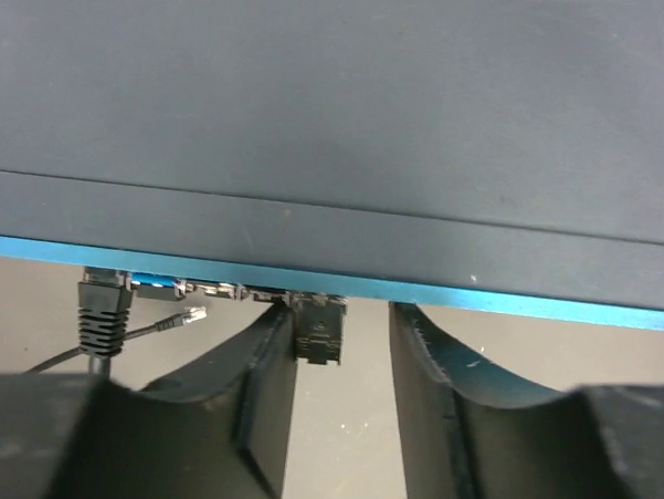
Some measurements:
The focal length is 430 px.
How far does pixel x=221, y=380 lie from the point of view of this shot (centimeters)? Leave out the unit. 7.5
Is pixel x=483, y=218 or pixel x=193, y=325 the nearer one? pixel x=483, y=218
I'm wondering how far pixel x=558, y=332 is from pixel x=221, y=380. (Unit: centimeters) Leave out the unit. 40.9
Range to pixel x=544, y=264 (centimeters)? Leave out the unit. 10.0
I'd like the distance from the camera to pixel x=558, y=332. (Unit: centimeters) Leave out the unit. 40.6
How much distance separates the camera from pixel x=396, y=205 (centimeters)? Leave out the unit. 10.1
